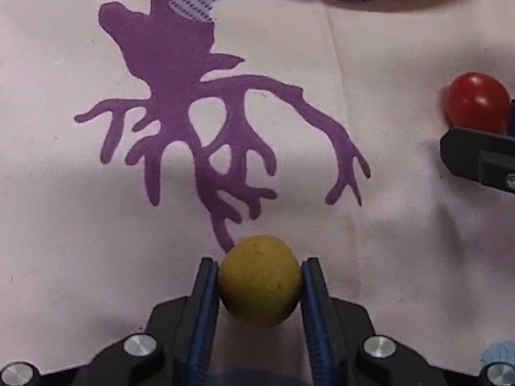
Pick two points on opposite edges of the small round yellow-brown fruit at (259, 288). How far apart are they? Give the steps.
Real size ≈ 2.7 cm
Endpoints: (259, 235), (259, 327)
Size in the image = 327 - 235 = 92 px
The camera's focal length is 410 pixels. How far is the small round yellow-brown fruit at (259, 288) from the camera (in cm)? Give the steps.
Distance = focal length · real size / size in the image = 410 · 2.7 / 92 = 12.0 cm
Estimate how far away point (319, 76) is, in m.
0.16
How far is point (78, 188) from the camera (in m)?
0.14
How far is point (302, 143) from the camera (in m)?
0.15
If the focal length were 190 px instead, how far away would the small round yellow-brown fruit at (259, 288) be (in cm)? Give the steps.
Distance = focal length · real size / size in the image = 190 · 2.7 / 92 = 5.6 cm
